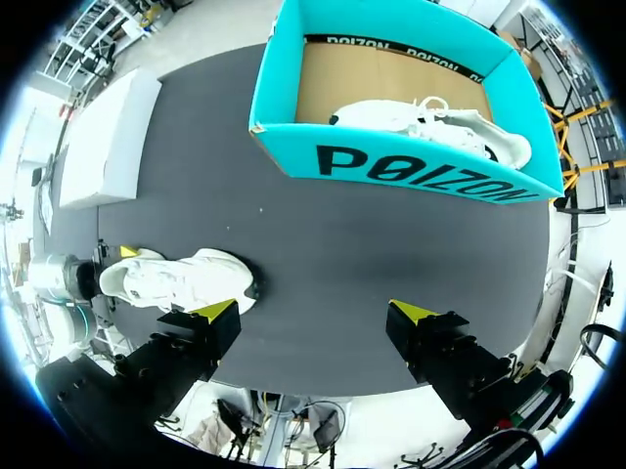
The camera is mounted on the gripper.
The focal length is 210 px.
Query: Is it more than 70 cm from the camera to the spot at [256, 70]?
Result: no
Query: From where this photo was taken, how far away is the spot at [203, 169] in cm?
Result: 30.1 cm
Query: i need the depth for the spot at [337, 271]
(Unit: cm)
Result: 29.3 cm
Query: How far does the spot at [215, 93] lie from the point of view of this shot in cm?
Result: 29.6 cm
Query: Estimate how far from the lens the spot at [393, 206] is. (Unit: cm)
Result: 28.5 cm
